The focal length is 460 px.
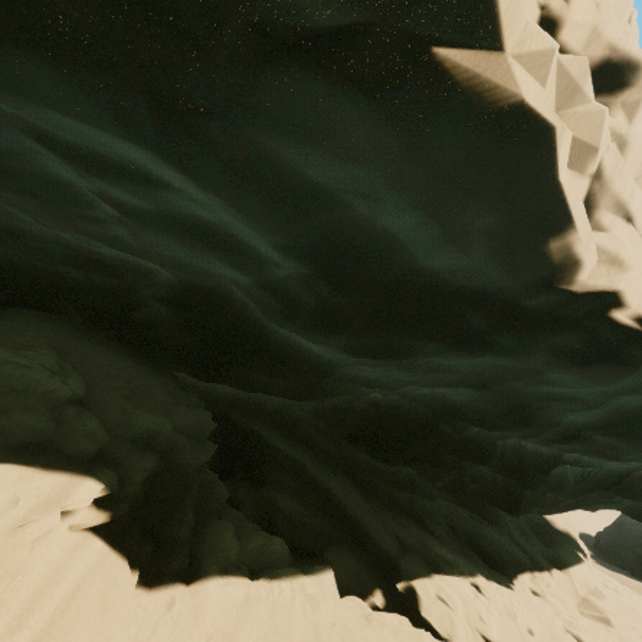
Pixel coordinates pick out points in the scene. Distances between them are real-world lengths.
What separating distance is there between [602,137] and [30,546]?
754cm

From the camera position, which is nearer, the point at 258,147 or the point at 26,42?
the point at 26,42

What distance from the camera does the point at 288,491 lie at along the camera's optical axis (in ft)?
46.9

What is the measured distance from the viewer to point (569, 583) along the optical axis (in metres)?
18.3

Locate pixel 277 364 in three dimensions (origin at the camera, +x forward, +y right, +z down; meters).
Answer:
(10.65, -0.94, 0.91)

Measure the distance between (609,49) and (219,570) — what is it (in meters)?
9.83

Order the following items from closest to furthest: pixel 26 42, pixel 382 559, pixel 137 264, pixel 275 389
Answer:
1. pixel 26 42
2. pixel 137 264
3. pixel 275 389
4. pixel 382 559

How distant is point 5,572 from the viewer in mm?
5156

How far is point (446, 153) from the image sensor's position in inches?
140

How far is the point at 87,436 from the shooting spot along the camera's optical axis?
686cm

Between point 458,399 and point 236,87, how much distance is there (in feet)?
31.5

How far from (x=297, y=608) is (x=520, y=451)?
8212 millimetres

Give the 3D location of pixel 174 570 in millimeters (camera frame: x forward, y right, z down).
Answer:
(7798, -2182, 3750)

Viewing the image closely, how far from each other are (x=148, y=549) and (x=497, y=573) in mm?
13695

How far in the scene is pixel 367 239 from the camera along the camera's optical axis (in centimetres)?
557

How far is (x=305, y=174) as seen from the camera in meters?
4.24

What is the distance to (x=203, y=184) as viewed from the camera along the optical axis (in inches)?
168

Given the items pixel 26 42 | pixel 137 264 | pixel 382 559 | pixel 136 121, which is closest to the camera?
pixel 26 42

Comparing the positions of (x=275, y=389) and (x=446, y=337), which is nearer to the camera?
(x=446, y=337)

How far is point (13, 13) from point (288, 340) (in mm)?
7915

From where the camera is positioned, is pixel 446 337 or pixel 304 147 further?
pixel 446 337

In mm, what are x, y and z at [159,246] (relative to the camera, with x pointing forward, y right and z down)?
(7336, -2489, -1200)

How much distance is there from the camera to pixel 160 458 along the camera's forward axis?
802 cm
